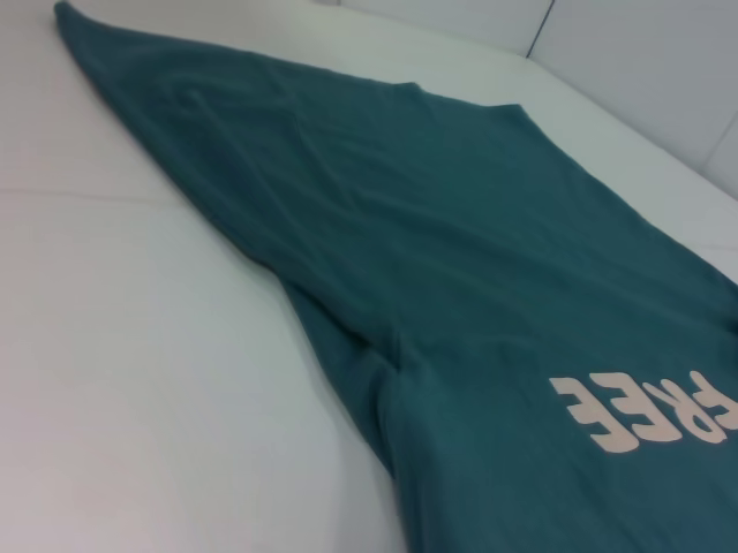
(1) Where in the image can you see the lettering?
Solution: column 646, row 408
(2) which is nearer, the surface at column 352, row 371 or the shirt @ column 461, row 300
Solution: The surface at column 352, row 371 sits closer.
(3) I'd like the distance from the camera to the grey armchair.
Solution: This image doesn't seem to have a grey armchair in it.
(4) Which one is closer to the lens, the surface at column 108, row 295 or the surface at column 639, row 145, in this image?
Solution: The surface at column 108, row 295 is the nearer one.
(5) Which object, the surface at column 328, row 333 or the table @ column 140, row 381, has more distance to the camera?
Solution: The more distant is the surface at column 328, row 333.
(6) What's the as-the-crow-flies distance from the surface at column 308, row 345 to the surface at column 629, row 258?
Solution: I'd say 35.8 centimetres.
